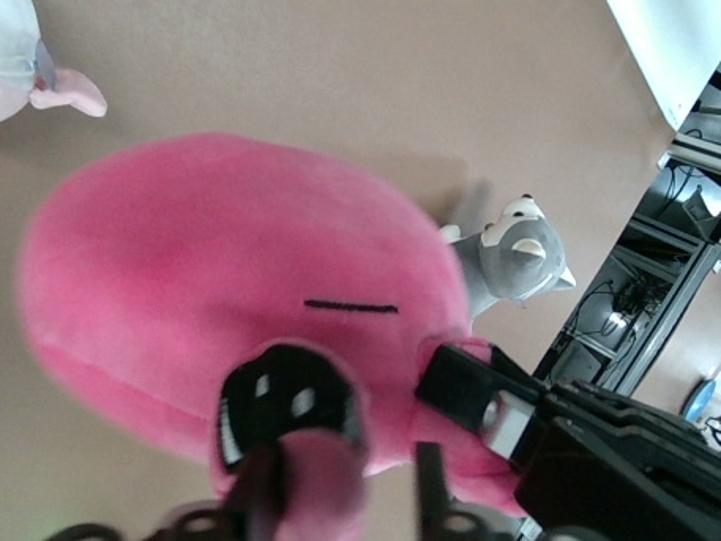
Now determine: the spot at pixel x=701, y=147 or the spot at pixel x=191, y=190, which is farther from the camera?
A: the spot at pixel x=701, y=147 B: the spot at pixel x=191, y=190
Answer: A
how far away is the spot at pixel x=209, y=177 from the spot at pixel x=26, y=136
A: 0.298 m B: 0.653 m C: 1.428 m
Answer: A
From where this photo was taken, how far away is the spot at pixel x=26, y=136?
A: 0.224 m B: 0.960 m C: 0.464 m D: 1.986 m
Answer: C
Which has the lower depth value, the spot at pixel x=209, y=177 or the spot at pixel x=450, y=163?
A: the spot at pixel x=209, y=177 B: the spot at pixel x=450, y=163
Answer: A
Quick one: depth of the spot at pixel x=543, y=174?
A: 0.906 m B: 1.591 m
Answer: A
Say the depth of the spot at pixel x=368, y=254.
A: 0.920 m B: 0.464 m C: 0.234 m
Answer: C
